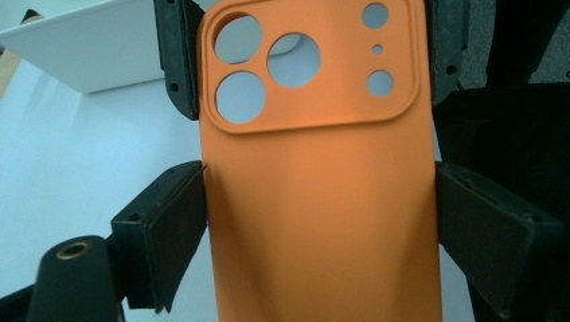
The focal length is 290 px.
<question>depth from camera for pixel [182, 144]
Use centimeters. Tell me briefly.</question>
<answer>The camera is separated from pixel [182, 144] by 26.7 centimeters.</answer>
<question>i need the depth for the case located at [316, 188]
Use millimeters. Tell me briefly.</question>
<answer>The camera is separated from the case located at [316, 188] by 83 millimeters.</answer>
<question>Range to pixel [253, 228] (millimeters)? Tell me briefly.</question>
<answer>Pixel [253, 228] has a depth from the camera of 87 millimeters.</answer>
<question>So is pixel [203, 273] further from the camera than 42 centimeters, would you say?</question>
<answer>Nope.</answer>
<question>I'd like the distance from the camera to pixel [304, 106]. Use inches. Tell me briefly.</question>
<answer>Pixel [304, 106] is at a depth of 3.3 inches.</answer>
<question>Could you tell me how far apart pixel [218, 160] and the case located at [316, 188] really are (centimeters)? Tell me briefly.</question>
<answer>The straight-line distance between pixel [218, 160] and the case located at [316, 188] is 3.0 centimeters.</answer>
